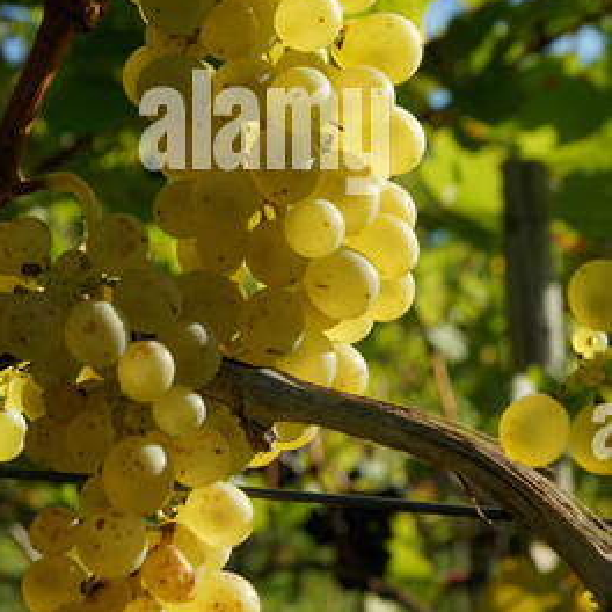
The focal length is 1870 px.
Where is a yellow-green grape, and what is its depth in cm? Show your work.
Pixel: (383, 45)
Edges: (341, 40), (420, 52)
Apparent span = sqrt((420 - 341)^2 + (52 - 40)^2) = 80 px
Actual span ≈ 1.5 cm
Depth = focal length * actual span / apparent span = 1870 * 1.5 / 80 = 35.1 cm
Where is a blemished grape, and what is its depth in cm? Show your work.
Pixel: (534, 430)
Edges: (525, 464), (545, 395)
Apparent span = sqrt((545 - 525)^2 + (464 - 395)^2) = 72 px
Actual span ≈ 1.4 cm
Depth = focal length * actual span / apparent span = 1870 * 1.4 / 72 = 36.4 cm
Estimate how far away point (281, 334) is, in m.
0.33
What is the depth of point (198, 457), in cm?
32.4
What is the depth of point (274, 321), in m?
0.33
